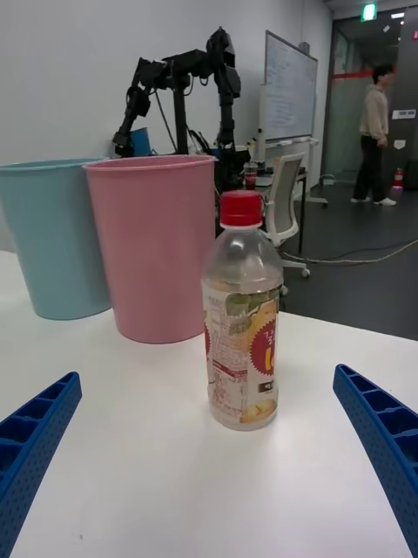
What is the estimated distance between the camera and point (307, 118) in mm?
4278

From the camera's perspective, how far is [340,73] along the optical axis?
5696mm

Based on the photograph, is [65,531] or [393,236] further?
[393,236]

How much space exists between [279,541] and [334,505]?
5.0 centimetres

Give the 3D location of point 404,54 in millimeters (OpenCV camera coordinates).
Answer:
(2947, -3375, 5008)

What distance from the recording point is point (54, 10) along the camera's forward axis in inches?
63.33

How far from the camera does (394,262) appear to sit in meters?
2.814

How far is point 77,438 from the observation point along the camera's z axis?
0.310m

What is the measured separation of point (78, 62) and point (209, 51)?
1.276m

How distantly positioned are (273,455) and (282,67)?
3820 millimetres

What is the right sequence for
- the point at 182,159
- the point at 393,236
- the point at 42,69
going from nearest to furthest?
1. the point at 182,159
2. the point at 42,69
3. the point at 393,236

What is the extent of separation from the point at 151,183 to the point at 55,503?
295 mm

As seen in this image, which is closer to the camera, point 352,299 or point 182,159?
point 182,159

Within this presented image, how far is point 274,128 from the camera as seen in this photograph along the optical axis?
3.402 m

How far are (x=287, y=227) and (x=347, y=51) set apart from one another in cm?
492.7

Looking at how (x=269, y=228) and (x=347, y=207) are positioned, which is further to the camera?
(x=347, y=207)

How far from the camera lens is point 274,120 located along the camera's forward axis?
11.039 feet

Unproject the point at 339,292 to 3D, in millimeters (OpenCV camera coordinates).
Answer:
(927, 74, 2375)

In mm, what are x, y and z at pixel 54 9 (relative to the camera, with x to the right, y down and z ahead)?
(-721, -1298, 1608)

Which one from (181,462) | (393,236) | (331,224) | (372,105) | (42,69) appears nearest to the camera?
(181,462)

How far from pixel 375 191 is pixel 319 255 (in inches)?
97.61

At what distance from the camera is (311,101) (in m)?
4.262

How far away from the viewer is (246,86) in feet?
11.084
